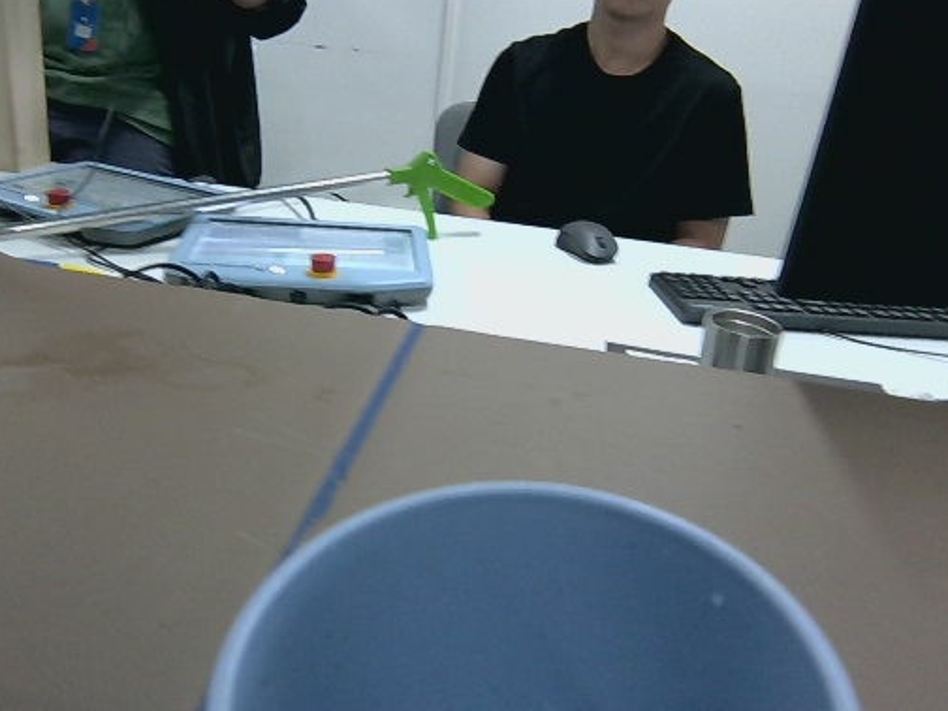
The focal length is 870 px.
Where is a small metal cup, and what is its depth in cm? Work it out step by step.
Location: (738, 337)
Opposite edges: (704, 334), (776, 346)
Size in pixels = sqrt((776 - 704)**2 + (346 - 334)**2) = 73 px
Actual size ~ 5.2 cm
Depth = focal length * actual size / size in pixels = 870 * 5.2 / 73 = 62.0 cm
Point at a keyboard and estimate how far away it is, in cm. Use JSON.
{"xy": [687, 294], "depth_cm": 104.7}
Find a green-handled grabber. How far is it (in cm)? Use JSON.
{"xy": [424, 177], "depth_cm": 119.0}
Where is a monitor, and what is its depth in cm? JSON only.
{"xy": [913, 211], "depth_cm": 65.9}
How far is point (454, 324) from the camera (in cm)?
93.6
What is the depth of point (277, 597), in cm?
19.9
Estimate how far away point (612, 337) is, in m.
0.941
